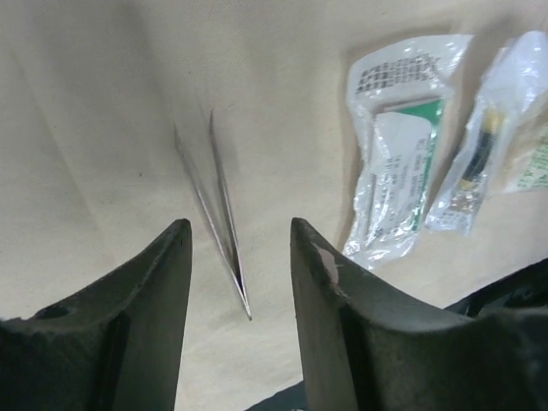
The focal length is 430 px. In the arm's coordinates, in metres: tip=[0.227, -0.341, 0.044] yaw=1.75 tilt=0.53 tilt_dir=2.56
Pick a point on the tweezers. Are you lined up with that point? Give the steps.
Tweezers: pixel (227, 248)
Where the gripper would land: (213, 190)
Gap right in the image ≈ 0.006 m
Gap up in the image ≈ -0.033 m
Image right, in the arm's axes = (cos(yaw), sin(yaw)) = (cos(1.75), sin(1.75)) = (-0.178, 0.984)
Image up, in the arm's axes = (-sin(yaw), cos(yaw)) = (-0.984, -0.178)
Move = gap right × image right + gap up × image up = 0.006 × (-0.178, 0.984) + (-0.033) × (-0.984, -0.178) = (0.031, 0.012) m
Goal = tip + move = (0.227, -0.341) + (0.031, 0.012) = (0.258, -0.329) m
Distance to move = √(0.031² + 0.012²) = 0.033 m
Lined up (within 0.02 m)? 0.033 ≥ 0.02, so no
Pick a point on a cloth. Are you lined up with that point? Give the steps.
Cloth: pixel (22, 54)
Where the gripper would land: (213, 190)
Gap right in the image ≈ -0.056 m
Gap up in the image ≈ 0.061 m
Image right, in the arm's axes = (cos(yaw), sin(yaw)) = (cos(1.75), sin(1.75)) = (-0.178, 0.984)
Image up, in the arm's axes = (-sin(yaw), cos(yaw)) = (-0.984, -0.178)
Move = gap right × image right + gap up × image up = -0.056 × (-0.178, 0.984) + 0.061 × (-0.984, -0.178) = (-0.050, -0.066) m
Goal = tip + move = (0.227, -0.341) + (-0.050, -0.066) = (0.177, -0.407) m
Distance to move = √((-0.050)² + (-0.066)²) = 0.083 m
Lined up (within 0.02 m)? 0.083 ≥ 0.02, so no
